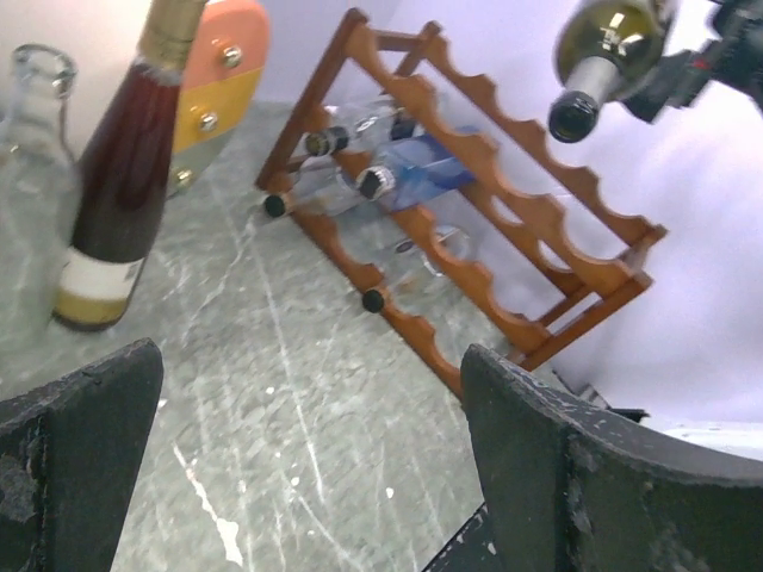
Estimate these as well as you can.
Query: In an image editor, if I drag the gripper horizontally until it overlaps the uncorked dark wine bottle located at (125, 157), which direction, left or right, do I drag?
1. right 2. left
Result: 2
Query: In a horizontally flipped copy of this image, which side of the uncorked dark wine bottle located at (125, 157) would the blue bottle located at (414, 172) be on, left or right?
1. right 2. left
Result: 2
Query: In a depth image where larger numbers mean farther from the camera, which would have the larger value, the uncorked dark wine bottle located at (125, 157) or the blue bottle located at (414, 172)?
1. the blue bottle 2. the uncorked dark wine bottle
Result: 1
